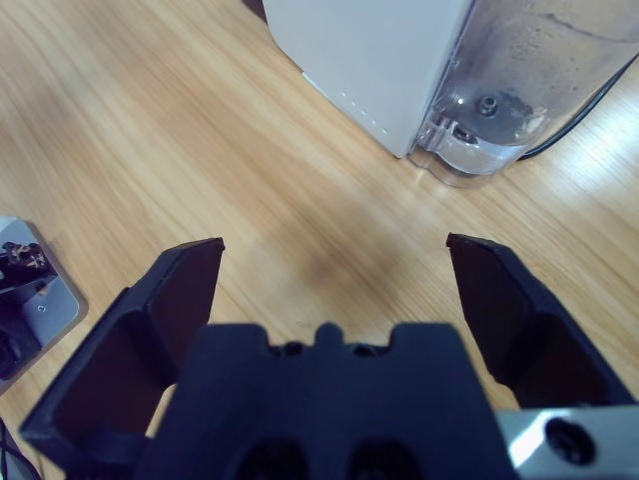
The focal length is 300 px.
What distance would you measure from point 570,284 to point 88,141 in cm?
42.8

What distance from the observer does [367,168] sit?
25.4cm

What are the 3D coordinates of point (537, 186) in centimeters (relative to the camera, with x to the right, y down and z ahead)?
(17.5, -5.6, 24.6)

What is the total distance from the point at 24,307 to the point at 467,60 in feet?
1.152

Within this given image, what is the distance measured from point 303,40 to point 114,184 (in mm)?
201

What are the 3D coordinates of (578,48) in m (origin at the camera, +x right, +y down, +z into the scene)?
(0.101, -0.082, 0.114)

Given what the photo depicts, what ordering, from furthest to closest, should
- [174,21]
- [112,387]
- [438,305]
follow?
[174,21] → [438,305] → [112,387]

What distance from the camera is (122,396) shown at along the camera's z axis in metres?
0.071

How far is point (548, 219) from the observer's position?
0.240 metres

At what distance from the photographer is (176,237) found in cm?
24.5

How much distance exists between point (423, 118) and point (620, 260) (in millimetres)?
197

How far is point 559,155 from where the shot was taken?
0.251m

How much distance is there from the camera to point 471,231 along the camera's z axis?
24.0 cm

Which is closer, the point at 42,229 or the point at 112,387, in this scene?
the point at 112,387

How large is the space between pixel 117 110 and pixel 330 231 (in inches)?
9.10

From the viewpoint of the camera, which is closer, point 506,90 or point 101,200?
point 506,90

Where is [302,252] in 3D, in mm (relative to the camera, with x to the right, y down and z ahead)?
(-21, -1, 240)

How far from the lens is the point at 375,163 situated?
254 millimetres

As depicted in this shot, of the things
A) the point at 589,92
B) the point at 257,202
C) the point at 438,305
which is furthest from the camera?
the point at 257,202

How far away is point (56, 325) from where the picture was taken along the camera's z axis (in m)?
0.225

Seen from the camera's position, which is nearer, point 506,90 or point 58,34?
point 506,90

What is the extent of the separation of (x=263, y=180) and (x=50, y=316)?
19.8cm

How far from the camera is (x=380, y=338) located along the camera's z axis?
0.225m
